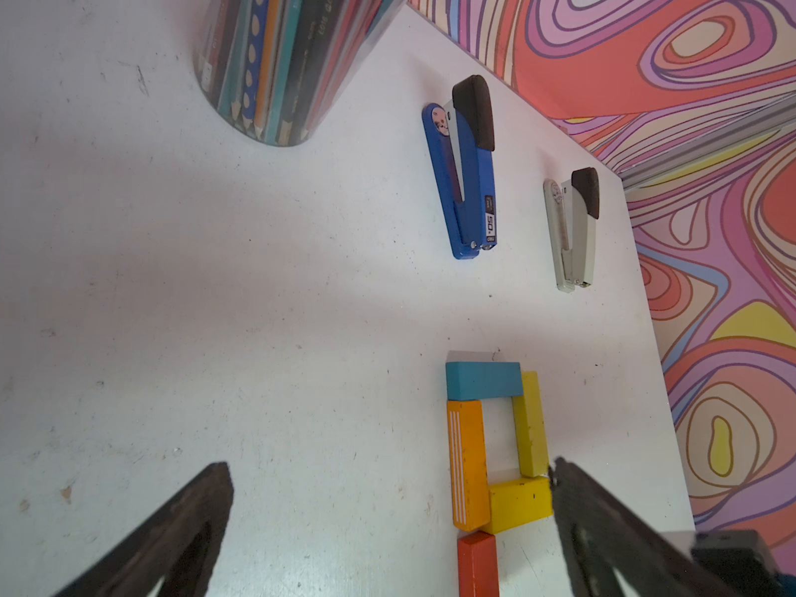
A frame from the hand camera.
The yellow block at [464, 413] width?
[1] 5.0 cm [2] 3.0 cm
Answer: 2
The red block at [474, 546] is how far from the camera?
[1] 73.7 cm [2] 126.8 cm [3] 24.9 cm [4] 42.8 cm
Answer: 3
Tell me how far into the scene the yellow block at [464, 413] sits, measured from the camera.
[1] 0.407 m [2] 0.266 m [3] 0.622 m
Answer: 2
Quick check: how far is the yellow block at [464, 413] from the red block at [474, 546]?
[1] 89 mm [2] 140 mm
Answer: 1
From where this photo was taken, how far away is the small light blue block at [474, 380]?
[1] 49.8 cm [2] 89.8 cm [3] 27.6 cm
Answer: 3
